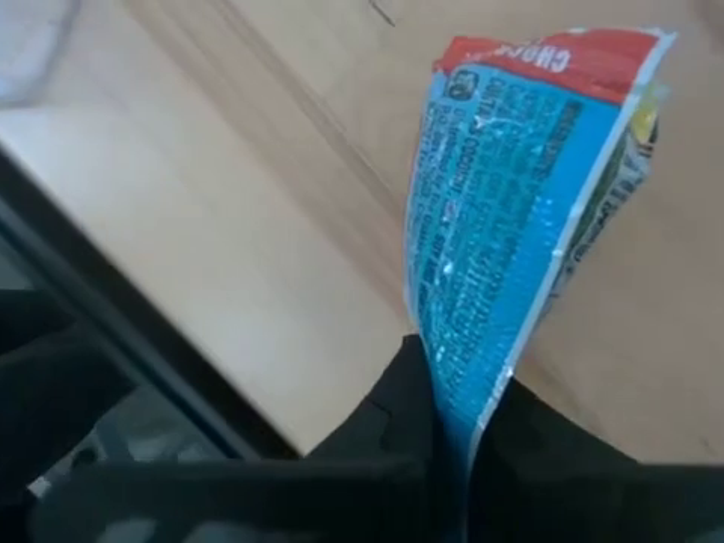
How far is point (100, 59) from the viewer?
13.2 centimetres

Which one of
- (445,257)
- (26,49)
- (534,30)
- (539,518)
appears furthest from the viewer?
(26,49)

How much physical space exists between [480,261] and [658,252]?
56 millimetres

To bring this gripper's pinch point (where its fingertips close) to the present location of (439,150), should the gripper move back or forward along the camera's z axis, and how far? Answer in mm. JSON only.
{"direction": "back", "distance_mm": 34}

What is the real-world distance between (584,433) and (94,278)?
0.482 feet

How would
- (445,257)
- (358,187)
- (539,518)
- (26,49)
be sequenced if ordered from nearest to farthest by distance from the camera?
(539,518), (445,257), (358,187), (26,49)

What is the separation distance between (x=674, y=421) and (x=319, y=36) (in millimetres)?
120

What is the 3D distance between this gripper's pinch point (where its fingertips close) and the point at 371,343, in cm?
2.7

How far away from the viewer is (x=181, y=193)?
136 millimetres

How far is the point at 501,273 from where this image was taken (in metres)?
0.063

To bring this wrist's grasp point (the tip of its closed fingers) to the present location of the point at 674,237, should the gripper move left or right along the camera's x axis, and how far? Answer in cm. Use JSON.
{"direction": "right", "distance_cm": 4.8}

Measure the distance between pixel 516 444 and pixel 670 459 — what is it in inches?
3.08

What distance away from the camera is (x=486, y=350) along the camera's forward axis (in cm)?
6.5

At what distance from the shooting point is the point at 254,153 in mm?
124

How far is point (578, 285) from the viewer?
107 millimetres

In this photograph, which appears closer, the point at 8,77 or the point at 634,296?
the point at 634,296

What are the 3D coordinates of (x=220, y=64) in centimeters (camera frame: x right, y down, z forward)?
(-3.4, -5.0, 12.0)

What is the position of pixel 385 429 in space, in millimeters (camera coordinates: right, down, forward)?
(3, 20, 62)

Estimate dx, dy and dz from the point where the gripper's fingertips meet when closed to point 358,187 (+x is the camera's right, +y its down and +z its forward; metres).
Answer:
(-0.018, -0.038, 0.010)

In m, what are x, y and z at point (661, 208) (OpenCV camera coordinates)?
(0.062, -0.013, 0.096)

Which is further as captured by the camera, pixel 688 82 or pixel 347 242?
pixel 347 242

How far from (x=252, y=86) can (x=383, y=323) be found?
0.067 meters

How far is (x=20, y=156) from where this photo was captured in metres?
0.151

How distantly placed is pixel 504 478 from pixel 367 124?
81mm

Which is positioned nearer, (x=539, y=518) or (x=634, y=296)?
(x=539, y=518)

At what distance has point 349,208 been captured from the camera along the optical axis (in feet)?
0.395

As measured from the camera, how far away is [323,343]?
0.135 m
